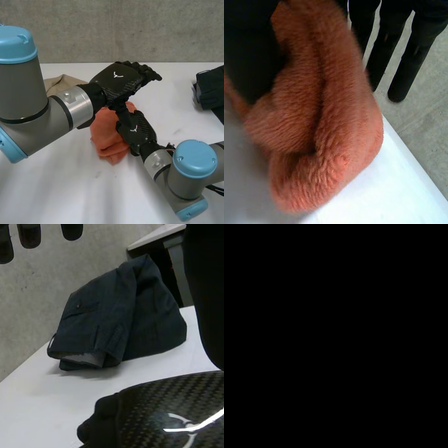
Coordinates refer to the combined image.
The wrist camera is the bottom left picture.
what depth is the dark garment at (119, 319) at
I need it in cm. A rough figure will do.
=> Around 51cm
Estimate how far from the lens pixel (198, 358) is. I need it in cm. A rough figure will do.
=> Around 47cm
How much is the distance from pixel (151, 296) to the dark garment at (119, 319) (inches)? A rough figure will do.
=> Around 3in
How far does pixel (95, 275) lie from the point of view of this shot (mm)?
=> Around 1320mm
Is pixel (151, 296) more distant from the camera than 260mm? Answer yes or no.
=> Yes
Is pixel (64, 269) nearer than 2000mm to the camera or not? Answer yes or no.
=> Yes
